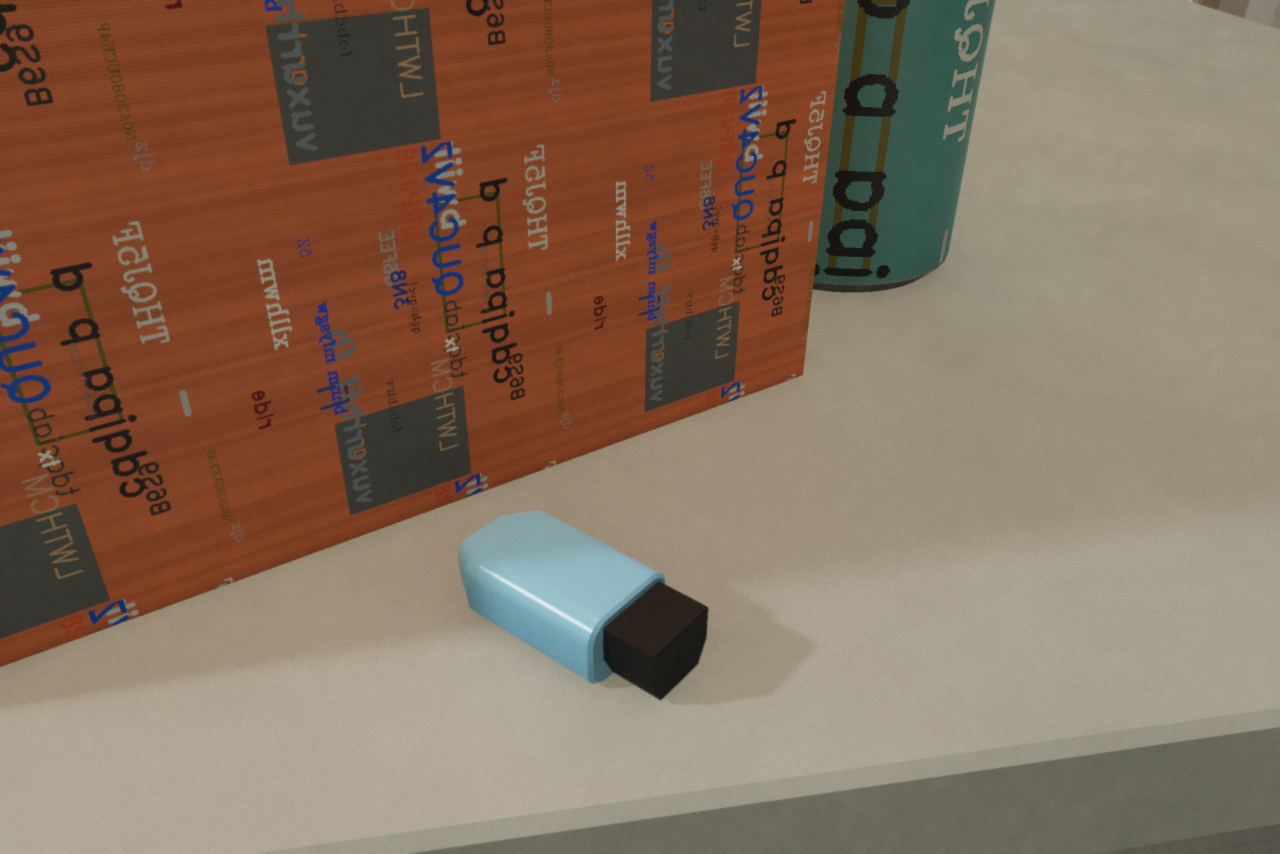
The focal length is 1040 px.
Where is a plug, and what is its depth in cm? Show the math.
Position in the image: (582, 602)
Opposite edges: (463, 543), (696, 664)
Apparent size = √((696 − 463)² + (664 − 543)²) = 263 px
True size ≈ 4.4 cm
Distance from the camera = focal length × true size ÷ apparent size = 1040 × 4.4 ÷ 263 = 17.4 cm
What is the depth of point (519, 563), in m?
0.168
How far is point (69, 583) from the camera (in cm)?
16.6
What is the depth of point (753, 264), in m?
0.221
